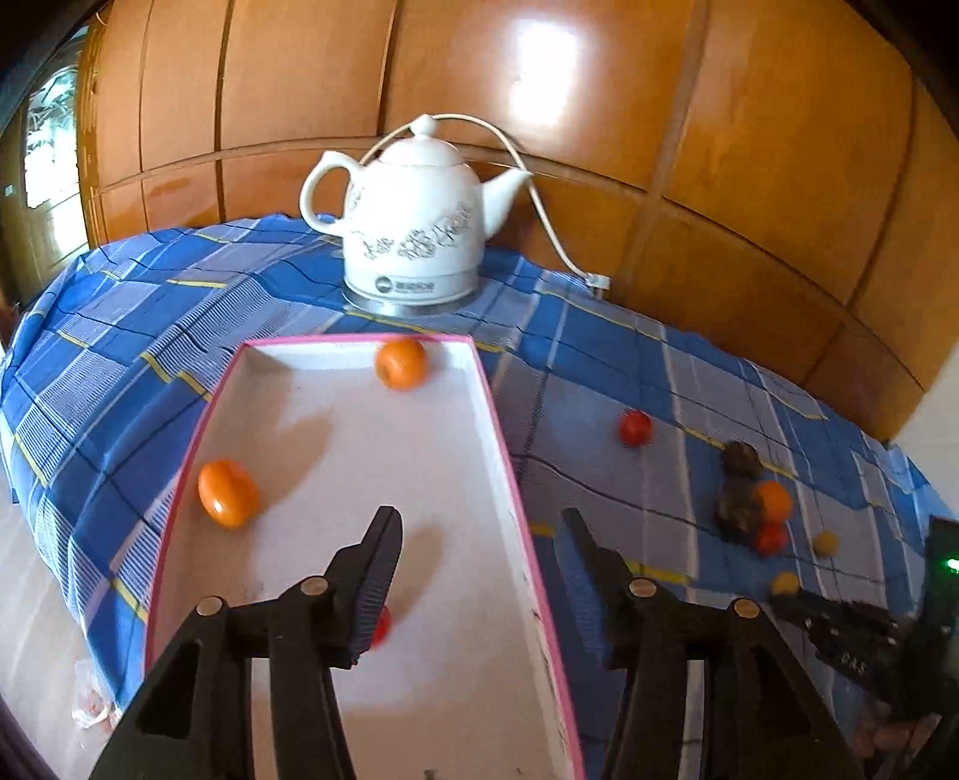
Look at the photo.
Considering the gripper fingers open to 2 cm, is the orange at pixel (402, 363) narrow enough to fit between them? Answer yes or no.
no

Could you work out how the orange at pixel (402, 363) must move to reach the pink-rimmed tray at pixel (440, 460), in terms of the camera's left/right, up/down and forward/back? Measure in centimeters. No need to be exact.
right by 3 cm, down by 6 cm, back by 2 cm

